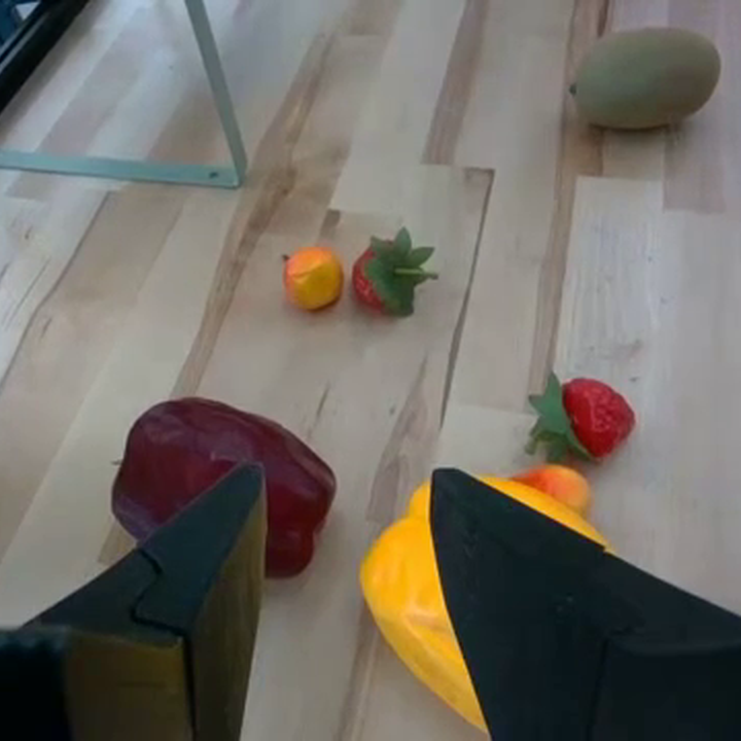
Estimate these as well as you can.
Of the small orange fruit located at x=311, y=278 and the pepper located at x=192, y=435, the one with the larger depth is the small orange fruit.
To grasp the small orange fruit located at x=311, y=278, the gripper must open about 29 mm.
